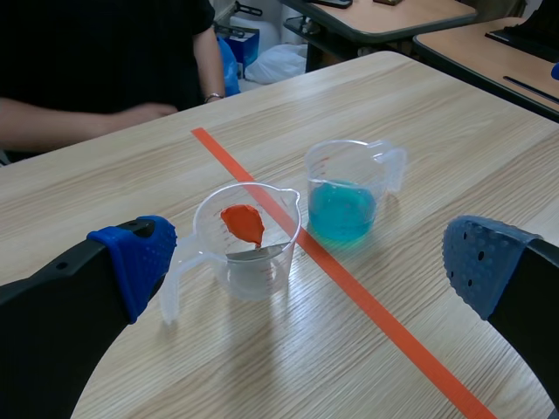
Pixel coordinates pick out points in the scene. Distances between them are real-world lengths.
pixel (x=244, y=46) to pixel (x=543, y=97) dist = 74.8 inches
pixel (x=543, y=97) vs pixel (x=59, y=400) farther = Pixel (x=543, y=97)
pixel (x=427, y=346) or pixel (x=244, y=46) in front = Pixel (x=427, y=346)
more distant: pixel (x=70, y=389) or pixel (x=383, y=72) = Pixel (x=383, y=72)
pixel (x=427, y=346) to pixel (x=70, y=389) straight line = 12.3 inches
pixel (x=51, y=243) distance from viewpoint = 15.0 inches
